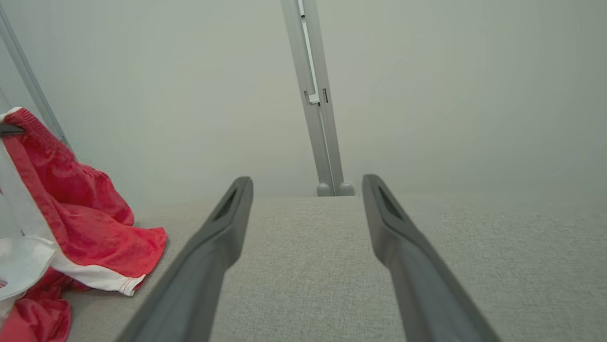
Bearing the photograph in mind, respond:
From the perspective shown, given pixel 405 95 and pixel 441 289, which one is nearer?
pixel 441 289

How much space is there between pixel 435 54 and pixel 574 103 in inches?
11.45

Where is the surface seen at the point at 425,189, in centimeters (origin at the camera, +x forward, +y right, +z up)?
(71.3, 31.3, -4.6)

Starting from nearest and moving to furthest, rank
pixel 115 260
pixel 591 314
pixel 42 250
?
pixel 591 314 → pixel 42 250 → pixel 115 260

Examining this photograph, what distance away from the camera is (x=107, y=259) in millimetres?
356

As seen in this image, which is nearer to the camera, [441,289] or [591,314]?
[441,289]

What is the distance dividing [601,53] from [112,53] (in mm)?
1197

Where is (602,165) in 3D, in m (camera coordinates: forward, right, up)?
(0.572, 0.636, 0.011)

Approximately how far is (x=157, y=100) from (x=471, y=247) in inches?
34.93

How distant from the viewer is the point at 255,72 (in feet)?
2.33

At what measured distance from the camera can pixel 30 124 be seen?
0.33 m

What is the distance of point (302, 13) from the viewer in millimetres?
622

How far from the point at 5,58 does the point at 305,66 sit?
105.6cm

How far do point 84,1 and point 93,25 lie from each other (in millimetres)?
66

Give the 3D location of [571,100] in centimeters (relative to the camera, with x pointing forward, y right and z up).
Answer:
(54.1, 53.8, 14.1)

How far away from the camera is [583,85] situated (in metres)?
0.52

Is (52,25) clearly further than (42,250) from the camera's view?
Yes

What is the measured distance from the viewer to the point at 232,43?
2.281 ft

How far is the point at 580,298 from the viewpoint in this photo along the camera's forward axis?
0.23 metres

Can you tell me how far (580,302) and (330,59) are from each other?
587 millimetres

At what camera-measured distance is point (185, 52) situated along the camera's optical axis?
742 millimetres

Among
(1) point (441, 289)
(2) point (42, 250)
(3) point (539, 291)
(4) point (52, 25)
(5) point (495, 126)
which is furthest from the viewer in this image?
(4) point (52, 25)

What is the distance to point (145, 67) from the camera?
0.80 metres
